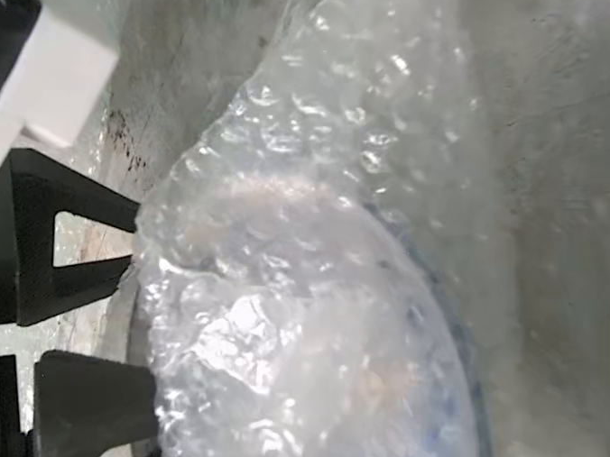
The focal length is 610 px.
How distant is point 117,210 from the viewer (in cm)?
23.4

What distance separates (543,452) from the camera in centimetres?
17.6

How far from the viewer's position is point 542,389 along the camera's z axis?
17.7cm

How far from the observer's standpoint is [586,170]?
0.17m

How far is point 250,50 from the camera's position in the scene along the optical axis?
0.24m

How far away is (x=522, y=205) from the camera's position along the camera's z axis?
0.18 meters

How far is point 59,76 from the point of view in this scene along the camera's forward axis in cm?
13.3
